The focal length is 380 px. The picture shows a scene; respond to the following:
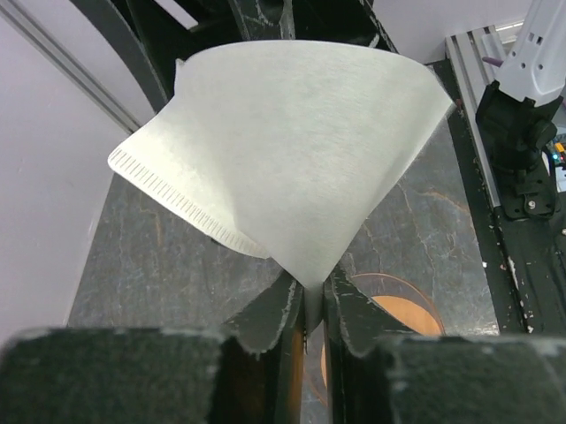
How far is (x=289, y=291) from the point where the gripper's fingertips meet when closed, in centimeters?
4.8

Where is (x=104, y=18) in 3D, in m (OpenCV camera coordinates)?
(-0.065, -0.071, 0.145)

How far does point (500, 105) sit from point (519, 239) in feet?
0.60

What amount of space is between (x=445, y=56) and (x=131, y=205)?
0.70m

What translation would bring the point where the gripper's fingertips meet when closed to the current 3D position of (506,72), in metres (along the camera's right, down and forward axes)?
(0.245, -0.180, 0.267)

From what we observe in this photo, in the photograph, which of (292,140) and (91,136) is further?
(91,136)

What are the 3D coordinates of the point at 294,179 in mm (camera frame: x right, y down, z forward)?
(4, -11, 127)

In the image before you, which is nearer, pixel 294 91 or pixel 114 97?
pixel 294 91

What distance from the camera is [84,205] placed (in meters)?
0.80

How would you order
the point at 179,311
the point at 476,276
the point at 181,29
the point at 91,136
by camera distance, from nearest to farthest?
the point at 181,29
the point at 476,276
the point at 179,311
the point at 91,136

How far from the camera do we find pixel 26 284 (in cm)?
67.1

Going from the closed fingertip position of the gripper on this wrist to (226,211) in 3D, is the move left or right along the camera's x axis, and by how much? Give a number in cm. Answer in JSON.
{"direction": "left", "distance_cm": 3.3}

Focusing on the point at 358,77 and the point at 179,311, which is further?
the point at 179,311

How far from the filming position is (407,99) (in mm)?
127

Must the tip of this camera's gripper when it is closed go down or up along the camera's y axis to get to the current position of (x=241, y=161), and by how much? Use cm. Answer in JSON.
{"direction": "up", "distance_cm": 3.7}

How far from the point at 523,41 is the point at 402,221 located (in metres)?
0.28

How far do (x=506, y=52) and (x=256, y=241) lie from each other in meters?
0.72

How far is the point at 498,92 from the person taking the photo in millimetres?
434

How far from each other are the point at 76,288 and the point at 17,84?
1.243 feet

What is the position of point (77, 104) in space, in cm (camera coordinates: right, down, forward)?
(-42.3, -22.2, 82.8)

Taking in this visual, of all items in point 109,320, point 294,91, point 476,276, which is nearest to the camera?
point 294,91

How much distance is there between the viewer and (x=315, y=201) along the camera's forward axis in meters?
0.13

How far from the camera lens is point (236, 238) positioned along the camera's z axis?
5.92 inches

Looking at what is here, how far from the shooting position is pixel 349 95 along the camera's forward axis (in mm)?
124

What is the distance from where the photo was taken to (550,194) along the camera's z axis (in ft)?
1.59

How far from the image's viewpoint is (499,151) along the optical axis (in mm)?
509
